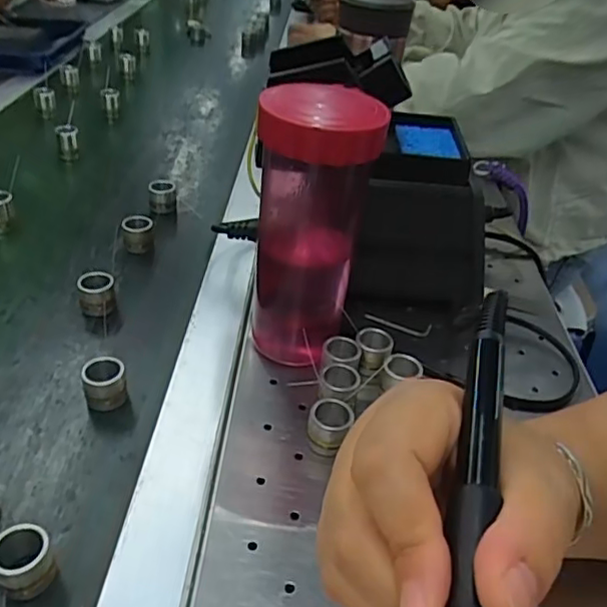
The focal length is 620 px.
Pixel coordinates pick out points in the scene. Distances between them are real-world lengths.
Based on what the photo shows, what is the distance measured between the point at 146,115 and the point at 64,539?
2.145 feet

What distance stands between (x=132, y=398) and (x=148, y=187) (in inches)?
10.65

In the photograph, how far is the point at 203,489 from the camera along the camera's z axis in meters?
0.325

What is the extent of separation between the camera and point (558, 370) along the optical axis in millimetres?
441

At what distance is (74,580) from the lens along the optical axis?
0.285m

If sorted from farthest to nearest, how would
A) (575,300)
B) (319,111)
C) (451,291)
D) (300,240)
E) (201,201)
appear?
(575,300)
(201,201)
(451,291)
(300,240)
(319,111)

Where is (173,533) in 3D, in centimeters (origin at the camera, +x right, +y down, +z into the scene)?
(-6.4, 11.3, 30.2)

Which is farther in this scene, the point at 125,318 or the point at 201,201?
the point at 201,201

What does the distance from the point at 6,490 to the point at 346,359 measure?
0.205 meters

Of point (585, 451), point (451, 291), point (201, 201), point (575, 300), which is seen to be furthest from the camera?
point (575, 300)

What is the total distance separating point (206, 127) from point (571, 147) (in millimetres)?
508

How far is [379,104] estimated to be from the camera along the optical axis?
0.349 metres

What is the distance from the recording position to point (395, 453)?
17.6 cm

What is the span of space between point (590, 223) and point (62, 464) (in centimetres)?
86.8

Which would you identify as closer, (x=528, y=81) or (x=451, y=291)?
(x=451, y=291)

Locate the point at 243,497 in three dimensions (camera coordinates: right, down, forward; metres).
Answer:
(-0.032, 0.103, 0.327)

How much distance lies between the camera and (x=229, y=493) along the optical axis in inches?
12.92

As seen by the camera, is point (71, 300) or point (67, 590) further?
point (71, 300)

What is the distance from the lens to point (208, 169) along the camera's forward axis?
2.337 ft

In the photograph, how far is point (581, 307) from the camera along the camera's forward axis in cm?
104.2

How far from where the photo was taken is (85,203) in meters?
0.602

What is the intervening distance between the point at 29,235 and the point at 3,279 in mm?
77

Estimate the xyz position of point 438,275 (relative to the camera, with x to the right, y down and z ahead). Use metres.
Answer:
(0.103, -0.021, 0.471)
